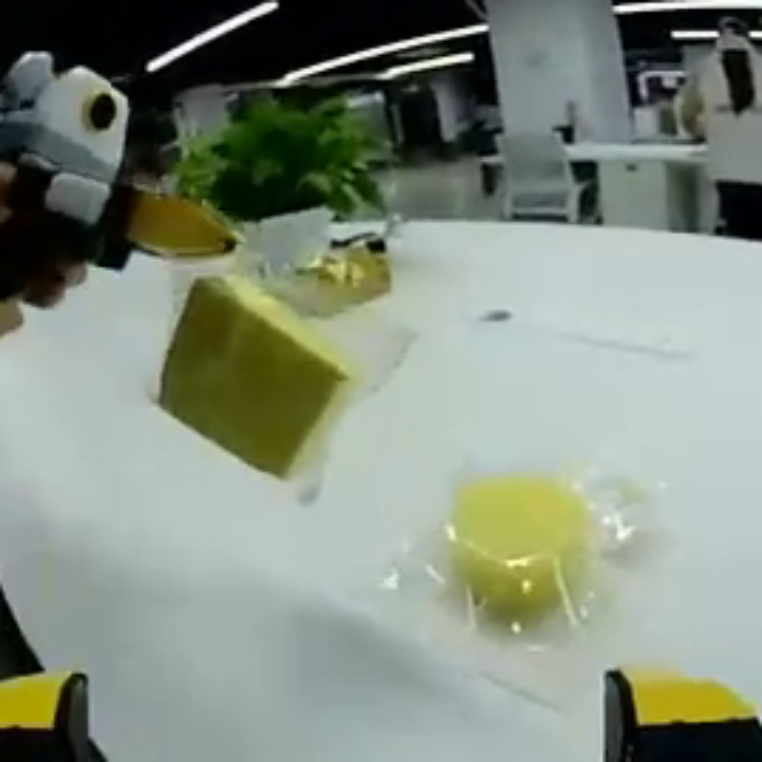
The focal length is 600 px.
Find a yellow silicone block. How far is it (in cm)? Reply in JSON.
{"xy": [254, 376], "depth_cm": 25.7}
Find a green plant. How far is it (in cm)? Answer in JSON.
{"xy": [285, 157], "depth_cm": 88.7}
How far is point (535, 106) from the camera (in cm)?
474.3
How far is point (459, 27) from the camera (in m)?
4.81
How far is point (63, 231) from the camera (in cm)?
28.5
